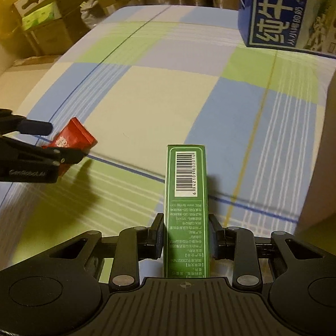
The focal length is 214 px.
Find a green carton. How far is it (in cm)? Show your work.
Pixel: (186, 199)
Opposite edges: (164, 211), (208, 211)
Span in the image = 208 - 164 = 44 px
Real span ≈ 2.8 cm
Depth = focal length × real span / span in the image = 214 × 2.8 / 44 = 13.6 cm
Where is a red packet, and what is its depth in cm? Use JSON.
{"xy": [78, 136], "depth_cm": 23.8}
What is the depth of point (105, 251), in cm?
8.6
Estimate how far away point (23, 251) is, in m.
0.190
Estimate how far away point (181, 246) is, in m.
0.121
